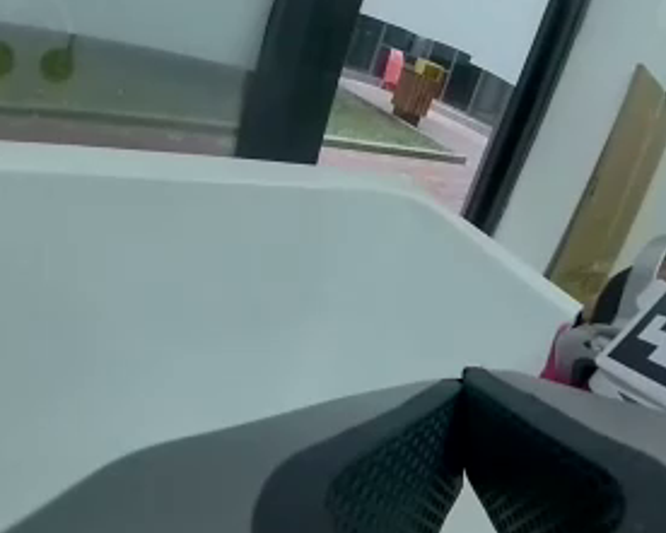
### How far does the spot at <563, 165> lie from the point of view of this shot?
around 39.8 in

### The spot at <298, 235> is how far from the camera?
around 16.5 in

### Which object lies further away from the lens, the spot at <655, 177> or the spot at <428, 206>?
the spot at <655, 177>

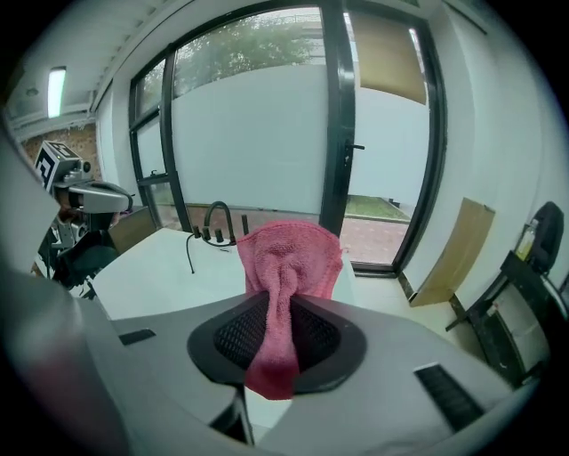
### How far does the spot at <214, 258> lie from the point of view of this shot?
around 32.9 in

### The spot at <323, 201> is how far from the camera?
around 40.5 in

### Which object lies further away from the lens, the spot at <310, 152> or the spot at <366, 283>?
the spot at <366, 283>

